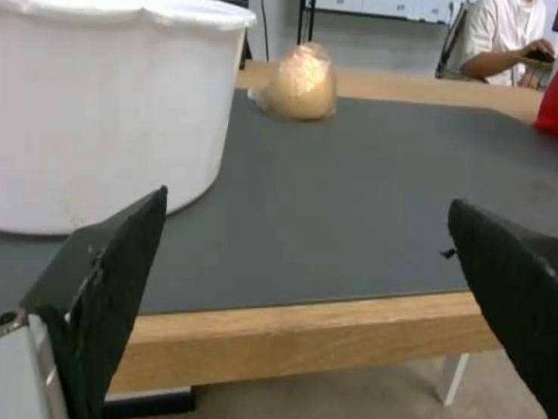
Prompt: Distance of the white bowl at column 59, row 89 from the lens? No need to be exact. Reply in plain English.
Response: I'd estimate 18 cm.

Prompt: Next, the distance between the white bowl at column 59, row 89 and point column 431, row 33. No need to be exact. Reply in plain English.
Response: Around 351 cm, point to point.

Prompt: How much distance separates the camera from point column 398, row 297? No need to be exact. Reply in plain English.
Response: I'd estimate 23 cm.

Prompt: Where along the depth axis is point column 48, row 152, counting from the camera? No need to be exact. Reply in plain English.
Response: 20 cm.

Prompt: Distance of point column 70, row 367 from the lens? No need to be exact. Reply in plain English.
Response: Estimated at 8 cm.

